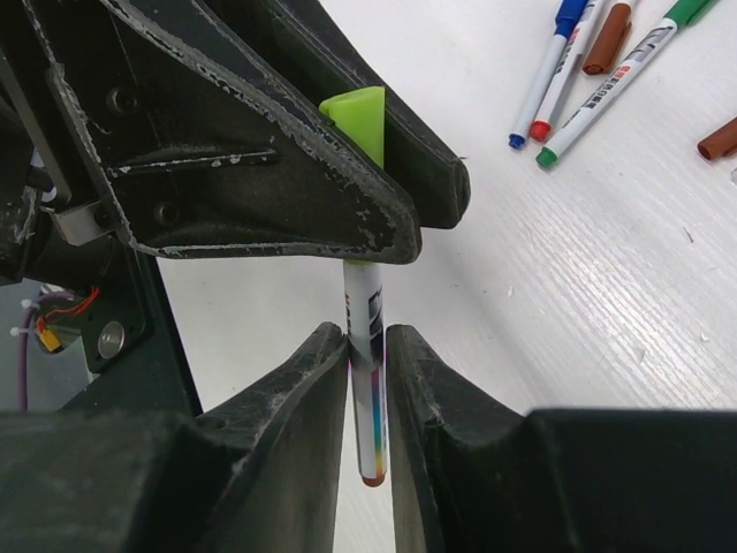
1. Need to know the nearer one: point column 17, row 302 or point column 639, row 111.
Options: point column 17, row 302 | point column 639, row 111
point column 639, row 111
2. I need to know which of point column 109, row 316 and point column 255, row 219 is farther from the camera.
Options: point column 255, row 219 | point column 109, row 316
point column 109, row 316
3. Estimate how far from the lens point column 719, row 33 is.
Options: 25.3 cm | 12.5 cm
25.3 cm
